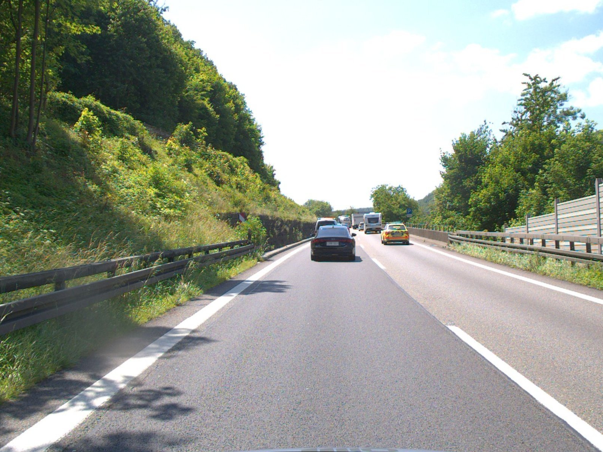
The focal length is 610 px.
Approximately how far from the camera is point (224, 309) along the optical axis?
11.0 metres

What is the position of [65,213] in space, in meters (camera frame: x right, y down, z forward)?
(-6.02, -0.31, 15.72)

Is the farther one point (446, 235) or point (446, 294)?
point (446, 235)

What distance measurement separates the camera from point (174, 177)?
91.6 feet

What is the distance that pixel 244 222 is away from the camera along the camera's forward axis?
27.7m

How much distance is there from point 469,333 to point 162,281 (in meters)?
6.66

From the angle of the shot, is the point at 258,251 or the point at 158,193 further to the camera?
the point at 258,251

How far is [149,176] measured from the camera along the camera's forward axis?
2421cm

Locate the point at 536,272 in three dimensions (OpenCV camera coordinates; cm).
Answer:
(729, 138, 1870)

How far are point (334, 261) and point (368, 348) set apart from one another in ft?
55.7

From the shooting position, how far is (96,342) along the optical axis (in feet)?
24.2

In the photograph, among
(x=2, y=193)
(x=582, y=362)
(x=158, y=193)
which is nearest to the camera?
(x=582, y=362)

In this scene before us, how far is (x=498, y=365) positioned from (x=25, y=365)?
4.92 meters

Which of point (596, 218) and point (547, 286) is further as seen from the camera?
point (596, 218)

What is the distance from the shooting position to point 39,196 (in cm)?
1667

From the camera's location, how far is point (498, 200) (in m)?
42.8

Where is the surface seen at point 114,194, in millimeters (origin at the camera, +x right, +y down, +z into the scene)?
(-6372, -1027, 20909)

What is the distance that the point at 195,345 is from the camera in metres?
7.69

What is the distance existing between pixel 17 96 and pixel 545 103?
4448 cm

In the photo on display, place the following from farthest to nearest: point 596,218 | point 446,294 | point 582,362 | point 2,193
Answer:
point 596,218 > point 2,193 > point 446,294 > point 582,362

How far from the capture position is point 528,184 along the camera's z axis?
42498 millimetres

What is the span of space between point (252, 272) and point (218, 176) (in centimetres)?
1753

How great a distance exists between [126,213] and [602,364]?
51.0ft
